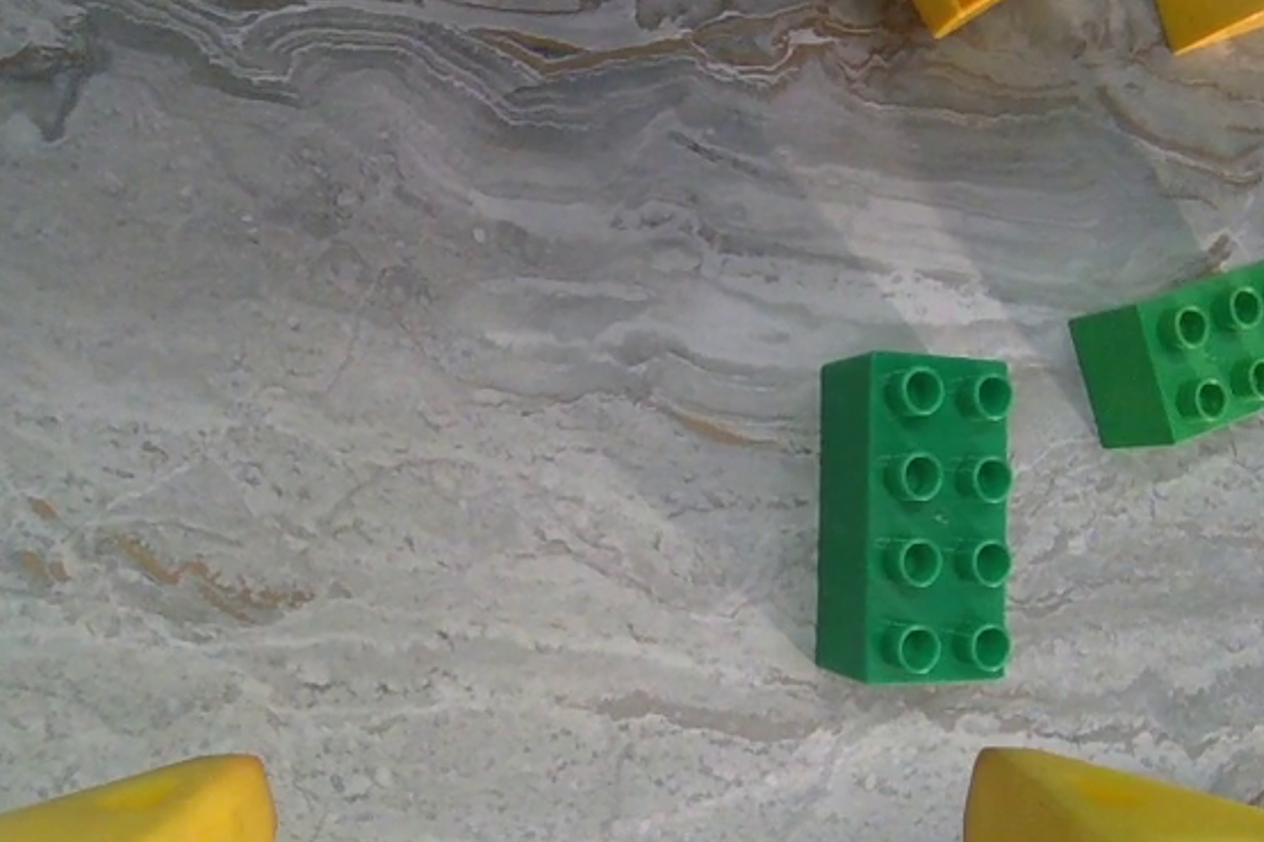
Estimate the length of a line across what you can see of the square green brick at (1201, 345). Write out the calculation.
Real size ≈ 3.1 cm
Edges: (1183, 287), (1226, 424)
Size in the image = √((1226 − 1183)² + (424 − 287)²) = 144 px
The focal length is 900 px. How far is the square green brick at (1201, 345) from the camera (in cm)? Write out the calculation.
Distance from the camera = focal length × real size / size in the image = 900 × 3.1 / 144 = 19.4 cm
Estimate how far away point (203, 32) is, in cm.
15.6
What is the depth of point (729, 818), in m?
0.179
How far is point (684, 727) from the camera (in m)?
0.177
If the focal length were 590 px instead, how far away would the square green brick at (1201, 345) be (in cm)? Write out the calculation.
Distance from the camera = focal length × real size / size in the image = 590 × 3.1 / 144 = 12.7 cm
